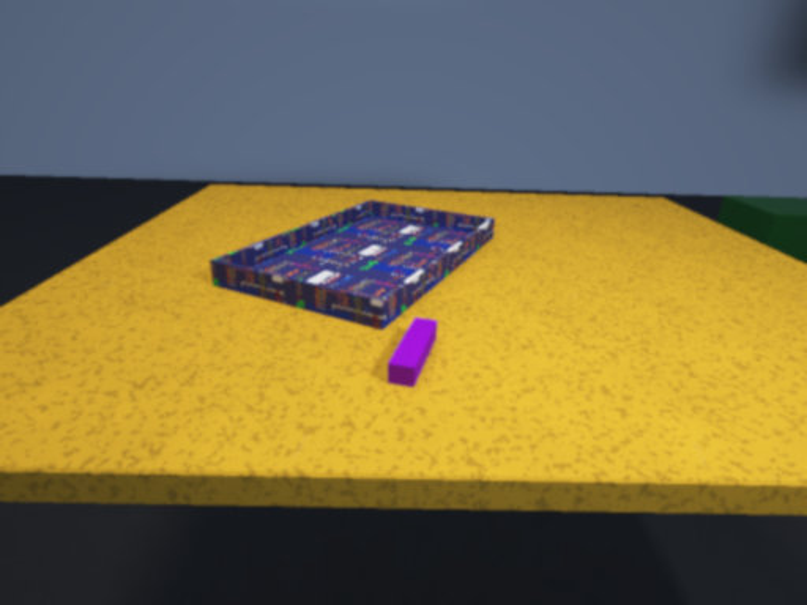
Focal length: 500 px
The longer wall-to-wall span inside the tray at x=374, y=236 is 37 centimeters.
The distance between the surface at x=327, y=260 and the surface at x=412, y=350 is 29 centimeters.
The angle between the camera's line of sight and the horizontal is 24°.
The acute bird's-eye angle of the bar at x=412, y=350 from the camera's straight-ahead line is 15°.
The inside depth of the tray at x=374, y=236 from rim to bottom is 3 centimeters.
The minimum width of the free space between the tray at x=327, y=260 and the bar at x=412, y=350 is 3 centimeters.
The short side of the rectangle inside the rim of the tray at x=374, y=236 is 22 centimeters.
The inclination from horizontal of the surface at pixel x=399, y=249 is 0°.
